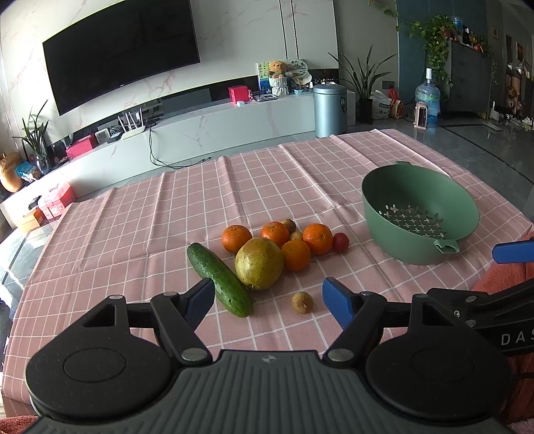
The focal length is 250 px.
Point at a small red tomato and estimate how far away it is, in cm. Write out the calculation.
Location: (340, 244)
Endpoints: (340, 252), (341, 232)
Size in the image = sqrt((341 - 340)^2 + (252 - 232)^2) = 20 px
Actual size ≈ 3.0 cm
Depth = focal length * actual size / size in the image = 250 * 3.0 / 20 = 37.5 cm
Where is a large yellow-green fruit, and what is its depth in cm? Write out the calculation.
Location: (260, 259)
Endpoints: (243, 283), (275, 243)
Size in the image = sqrt((275 - 243)^2 + (283 - 243)^2) = 51 px
Actual size ≈ 6.5 cm
Depth = focal length * actual size / size in the image = 250 * 6.5 / 51 = 31.9 cm
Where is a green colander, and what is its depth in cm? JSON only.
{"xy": [418, 213], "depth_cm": 40.5}
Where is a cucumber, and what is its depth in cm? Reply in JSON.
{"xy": [230, 291], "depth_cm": 29.5}
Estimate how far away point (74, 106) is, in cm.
133.7
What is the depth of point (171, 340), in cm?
6.6
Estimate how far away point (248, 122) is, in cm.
175.1
